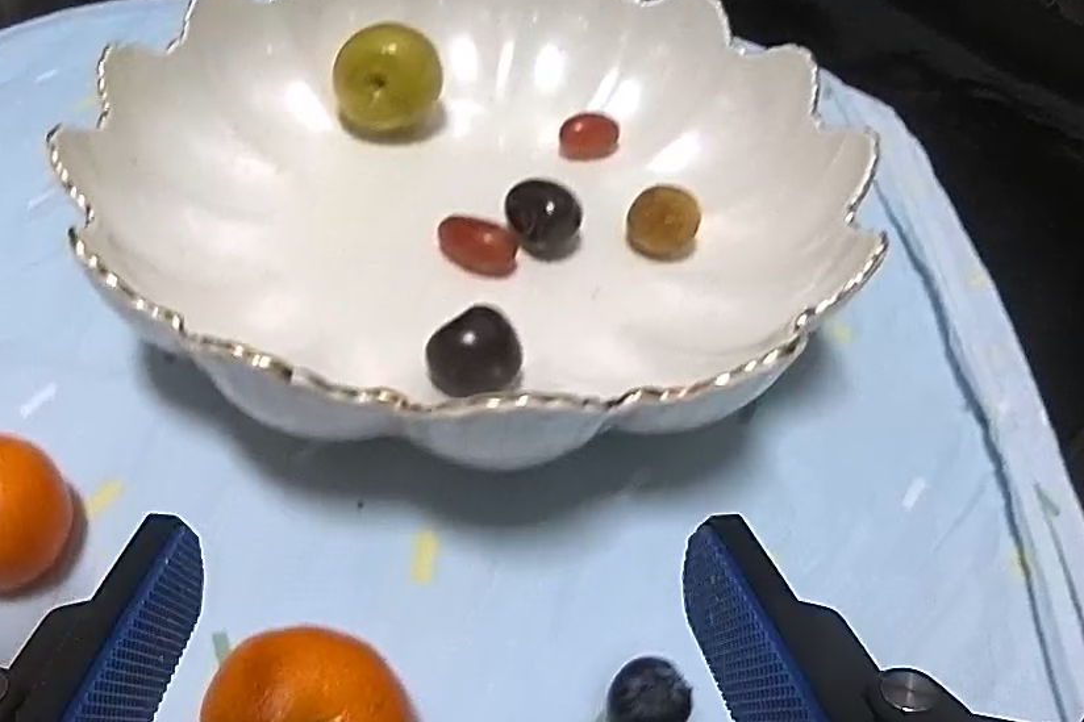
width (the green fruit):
4.7 centimetres
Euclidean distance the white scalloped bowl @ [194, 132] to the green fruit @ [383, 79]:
8.2 centimetres
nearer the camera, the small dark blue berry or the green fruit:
the small dark blue berry
